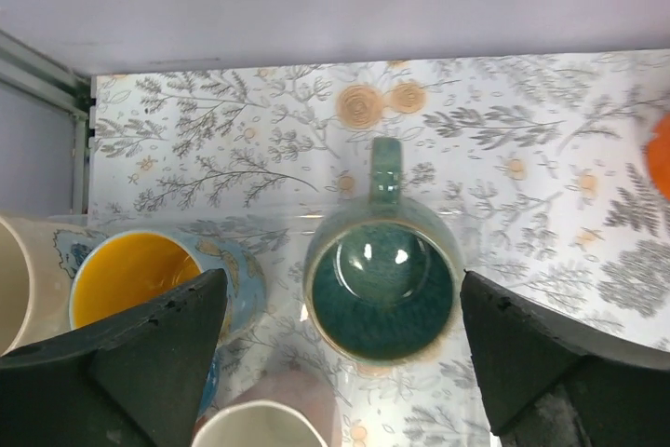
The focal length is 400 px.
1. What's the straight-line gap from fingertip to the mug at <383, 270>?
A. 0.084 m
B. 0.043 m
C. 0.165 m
C
